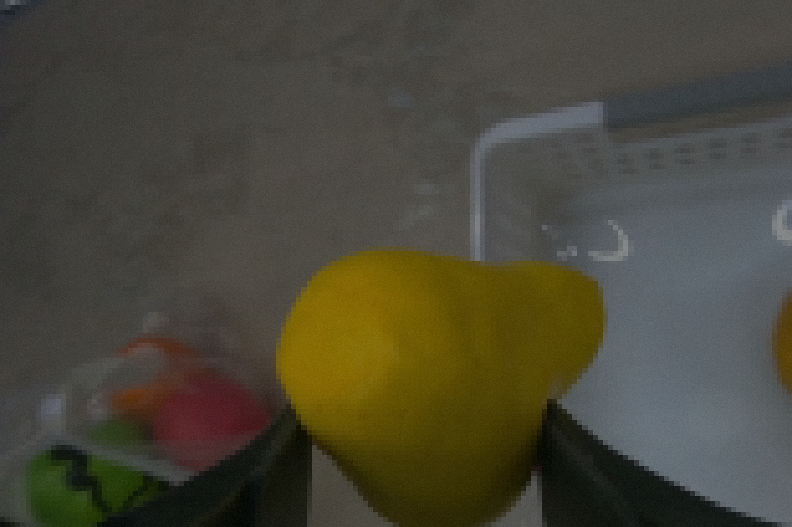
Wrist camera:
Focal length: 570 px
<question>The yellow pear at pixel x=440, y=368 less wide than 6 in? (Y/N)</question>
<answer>Y</answer>
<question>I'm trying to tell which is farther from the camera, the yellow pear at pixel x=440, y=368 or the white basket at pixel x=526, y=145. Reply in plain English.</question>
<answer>As for the yellow pear at pixel x=440, y=368 and the white basket at pixel x=526, y=145, the farther away is the white basket.</answer>
